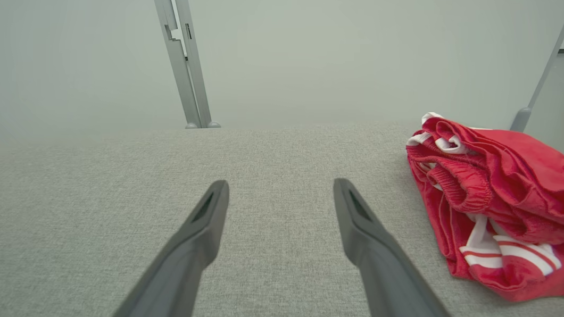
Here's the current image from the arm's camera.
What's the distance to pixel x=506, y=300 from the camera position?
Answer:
Pixel x=506, y=300 sits about 0.180 meters away.
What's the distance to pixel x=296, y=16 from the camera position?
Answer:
Pixel x=296, y=16 sits about 0.649 meters away.
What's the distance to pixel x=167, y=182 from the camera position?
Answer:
Pixel x=167, y=182 sits about 0.296 meters away.
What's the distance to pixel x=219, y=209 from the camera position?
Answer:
Pixel x=219, y=209 sits about 0.093 meters away.
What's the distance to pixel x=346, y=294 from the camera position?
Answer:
Pixel x=346, y=294 sits about 0.187 meters away.
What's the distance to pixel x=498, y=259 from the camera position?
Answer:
Pixel x=498, y=259 sits about 0.190 meters away.
